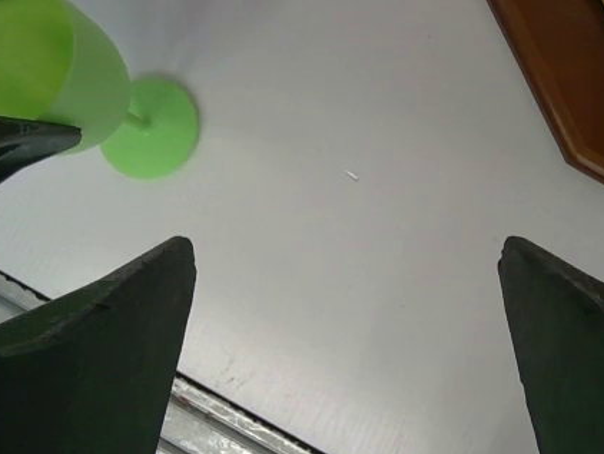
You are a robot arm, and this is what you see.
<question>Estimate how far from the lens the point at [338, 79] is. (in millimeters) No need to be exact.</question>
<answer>Around 396 millimeters.</answer>
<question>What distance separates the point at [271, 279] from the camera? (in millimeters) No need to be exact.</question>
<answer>Around 400 millimeters.</answer>
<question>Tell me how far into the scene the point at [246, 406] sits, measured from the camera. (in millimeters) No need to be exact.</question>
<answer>Around 399 millimeters.</answer>
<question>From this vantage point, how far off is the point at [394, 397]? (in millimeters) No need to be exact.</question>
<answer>Around 383 millimeters.</answer>
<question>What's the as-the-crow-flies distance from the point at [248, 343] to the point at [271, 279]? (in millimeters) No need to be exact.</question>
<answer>Around 46 millimeters.</answer>
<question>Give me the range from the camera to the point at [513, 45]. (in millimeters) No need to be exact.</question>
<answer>Around 370 millimeters.</answer>
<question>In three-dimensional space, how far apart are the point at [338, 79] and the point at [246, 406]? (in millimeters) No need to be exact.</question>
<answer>Around 237 millimeters.</answer>
